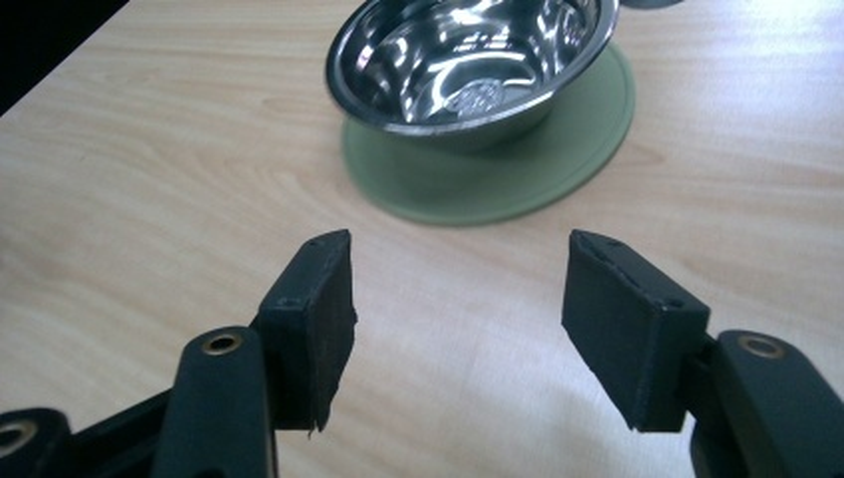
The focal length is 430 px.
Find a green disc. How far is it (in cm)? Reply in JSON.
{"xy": [438, 186], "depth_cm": 21.5}
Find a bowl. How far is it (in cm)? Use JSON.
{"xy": [448, 70], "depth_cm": 24.6}
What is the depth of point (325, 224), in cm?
22.9
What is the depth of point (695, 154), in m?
0.187
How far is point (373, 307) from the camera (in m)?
0.195
